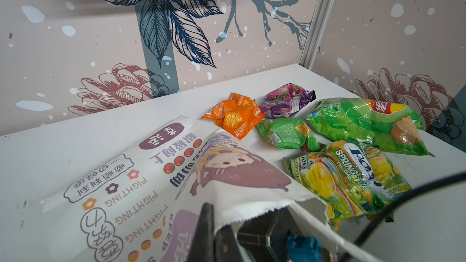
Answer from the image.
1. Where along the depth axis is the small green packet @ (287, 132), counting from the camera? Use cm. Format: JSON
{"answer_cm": 40.1}
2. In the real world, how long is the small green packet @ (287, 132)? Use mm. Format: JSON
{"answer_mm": 119}
